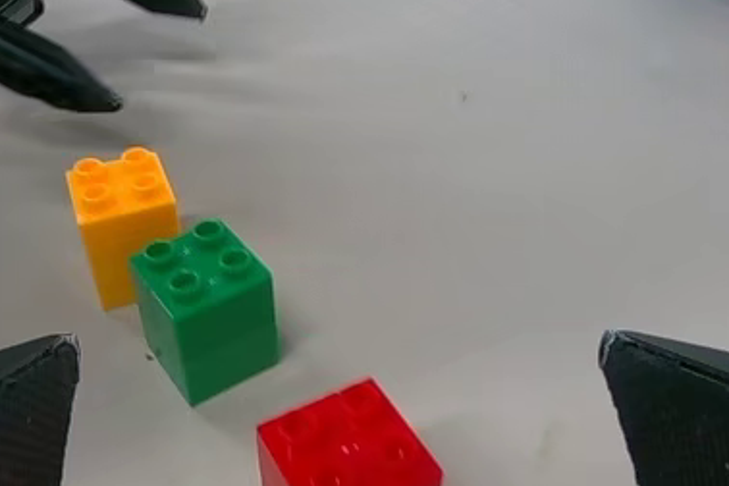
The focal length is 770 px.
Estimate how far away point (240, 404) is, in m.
0.231
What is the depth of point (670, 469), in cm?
8.6
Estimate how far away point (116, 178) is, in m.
0.249
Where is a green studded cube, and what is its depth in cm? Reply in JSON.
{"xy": [203, 286], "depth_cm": 21.2}
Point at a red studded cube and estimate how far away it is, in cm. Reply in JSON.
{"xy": [348, 473], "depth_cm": 16.5}
